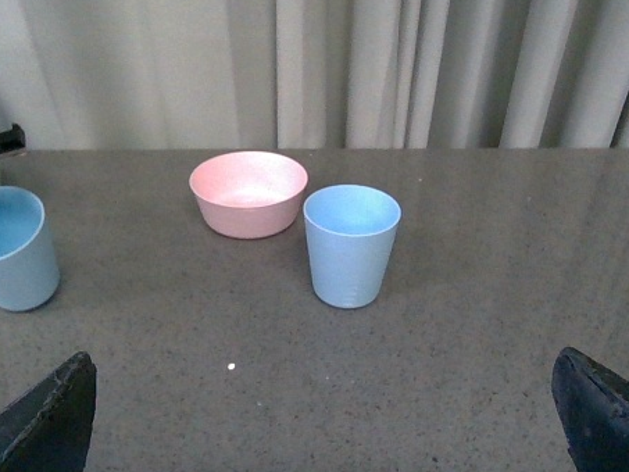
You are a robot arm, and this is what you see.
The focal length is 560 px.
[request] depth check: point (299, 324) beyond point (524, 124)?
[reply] no
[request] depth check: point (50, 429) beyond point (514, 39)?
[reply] no
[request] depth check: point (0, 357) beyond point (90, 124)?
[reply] no
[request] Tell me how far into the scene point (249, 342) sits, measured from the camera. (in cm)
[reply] 43.4 centimeters
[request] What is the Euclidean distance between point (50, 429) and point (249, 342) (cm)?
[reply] 36.0 centimeters
